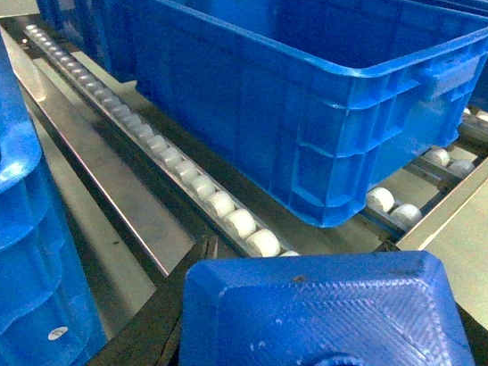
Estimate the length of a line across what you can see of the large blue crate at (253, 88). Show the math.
True span ≈ 48.1 cm
Opposite edges: (137, 63), (457, 133)
Span in pixels = √((457 − 137)² + (133 − 63)²) = 328 px
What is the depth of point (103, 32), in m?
0.575
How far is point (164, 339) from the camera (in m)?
0.063
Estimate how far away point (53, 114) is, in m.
0.483
